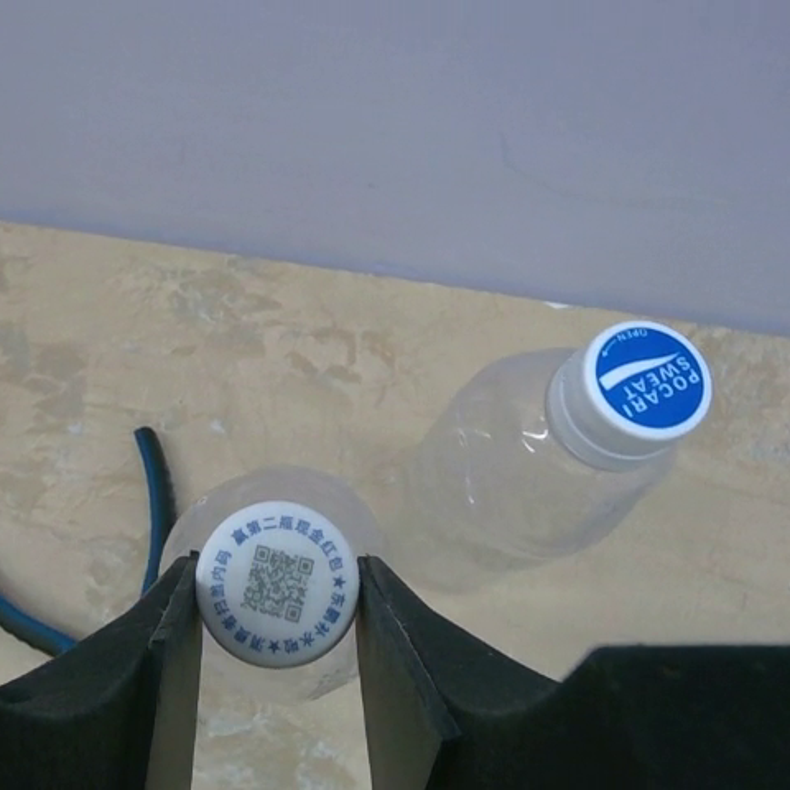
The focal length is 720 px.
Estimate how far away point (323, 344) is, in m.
0.401
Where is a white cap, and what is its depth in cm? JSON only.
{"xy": [631, 385], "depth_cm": 15.9}
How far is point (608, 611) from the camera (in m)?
0.341
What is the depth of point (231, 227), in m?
0.412
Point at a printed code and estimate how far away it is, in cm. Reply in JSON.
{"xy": [277, 583], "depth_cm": 12.4}
